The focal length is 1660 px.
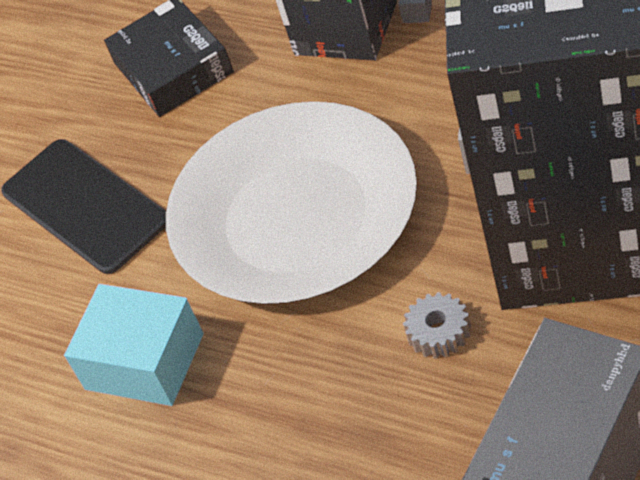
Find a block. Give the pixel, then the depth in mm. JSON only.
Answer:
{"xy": [415, 10], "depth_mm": 1337}

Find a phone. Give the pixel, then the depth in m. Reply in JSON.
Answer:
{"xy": [85, 206], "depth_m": 1.292}

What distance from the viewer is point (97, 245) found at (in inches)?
49.80

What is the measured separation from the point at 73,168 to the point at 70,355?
0.699 ft

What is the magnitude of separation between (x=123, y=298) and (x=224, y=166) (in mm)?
154

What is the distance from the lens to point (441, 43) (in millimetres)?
1328

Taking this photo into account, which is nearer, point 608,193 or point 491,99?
point 491,99

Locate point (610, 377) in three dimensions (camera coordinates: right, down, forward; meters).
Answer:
(0.175, 0.083, 1.000)

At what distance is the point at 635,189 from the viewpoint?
3.443ft

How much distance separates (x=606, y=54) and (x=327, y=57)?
16.65 inches

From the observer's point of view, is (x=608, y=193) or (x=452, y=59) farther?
(x=608, y=193)

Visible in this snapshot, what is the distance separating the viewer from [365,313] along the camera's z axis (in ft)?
3.876

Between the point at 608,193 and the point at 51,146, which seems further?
the point at 51,146

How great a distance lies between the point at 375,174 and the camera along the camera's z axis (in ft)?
4.088

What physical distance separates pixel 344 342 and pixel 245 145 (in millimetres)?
200

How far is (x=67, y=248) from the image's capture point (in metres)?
1.281

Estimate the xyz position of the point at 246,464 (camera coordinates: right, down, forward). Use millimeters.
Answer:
(-50, 152, 1126)

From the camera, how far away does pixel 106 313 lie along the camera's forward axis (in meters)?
1.175

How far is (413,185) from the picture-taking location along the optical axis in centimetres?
121.3
